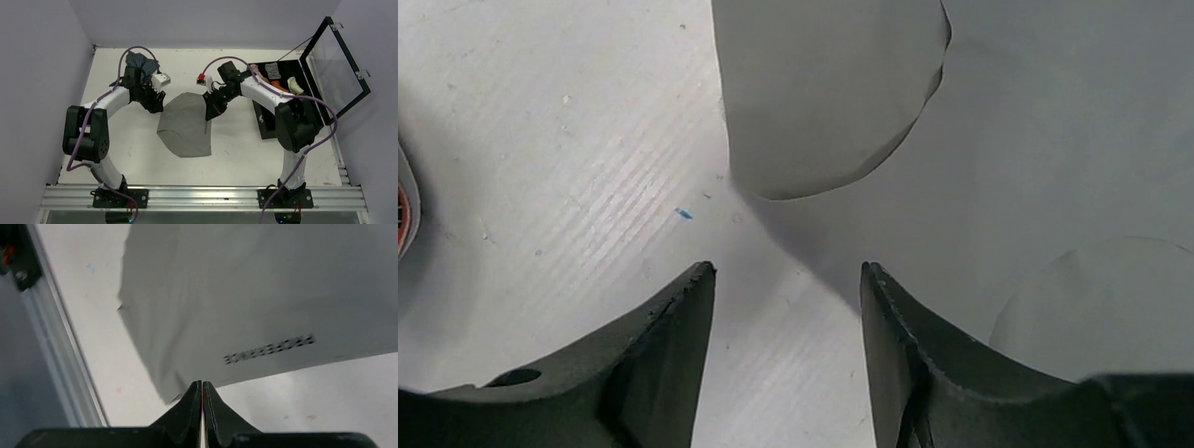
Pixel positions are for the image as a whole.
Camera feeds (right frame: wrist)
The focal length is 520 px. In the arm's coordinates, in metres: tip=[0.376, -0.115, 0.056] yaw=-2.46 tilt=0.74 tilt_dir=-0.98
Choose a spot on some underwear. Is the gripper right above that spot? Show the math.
Underwear: at (1020, 116)
Spot straight below the gripper: (784, 237)
Error right in the picture ≈ 0.092 m
Error up in the picture ≈ 0.047 m
Picture right, in the arm's axes = (cos(yaw), sin(yaw)) = (cos(-2.46), sin(-2.46)) = (-0.777, -0.630)
Picture up, in the arm's axes = (-sin(yaw), cos(yaw)) = (0.630, -0.777)
Move = error right * picture right + error up * picture up = 0.092 * (-0.777, -0.630) + 0.047 * (0.630, -0.777) = (-0.042, -0.094) m
Target = tip + move = (0.376, -0.115) + (-0.042, -0.094) = (0.334, -0.209) m
Length of the move = sqrt((-0.042)^2 + (-0.094)^2) = 0.103 m
Lined up (within 0.02 m)? 0.103 >= 0.02, so no
